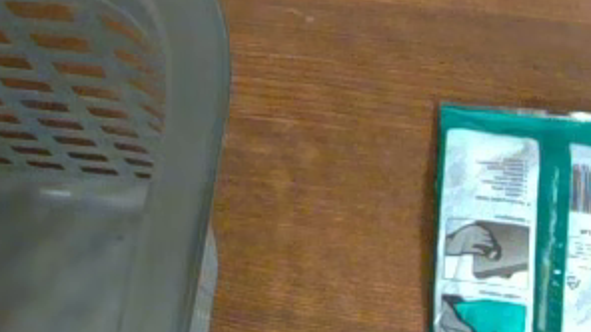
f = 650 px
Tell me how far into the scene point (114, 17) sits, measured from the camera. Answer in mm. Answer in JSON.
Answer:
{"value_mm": 204}
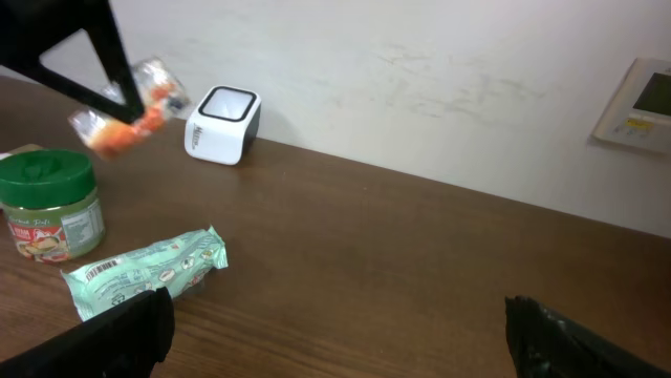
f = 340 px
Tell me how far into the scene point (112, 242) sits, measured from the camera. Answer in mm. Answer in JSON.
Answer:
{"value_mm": 343}
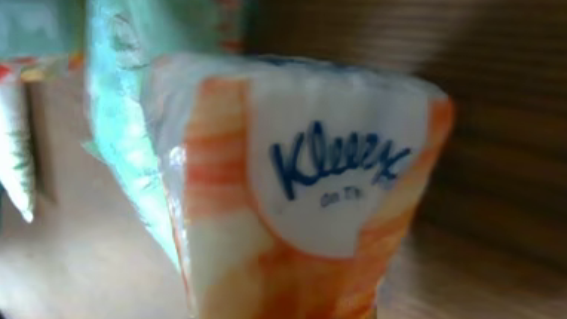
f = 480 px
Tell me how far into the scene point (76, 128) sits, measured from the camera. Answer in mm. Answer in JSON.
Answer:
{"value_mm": 254}
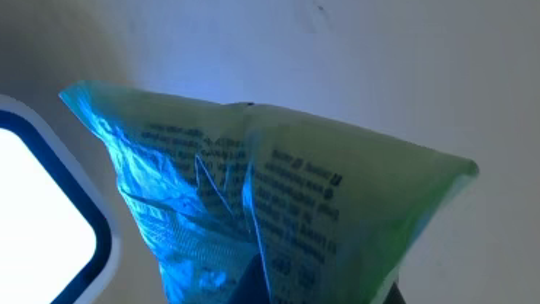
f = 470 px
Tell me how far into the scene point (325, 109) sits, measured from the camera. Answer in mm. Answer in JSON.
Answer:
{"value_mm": 213}
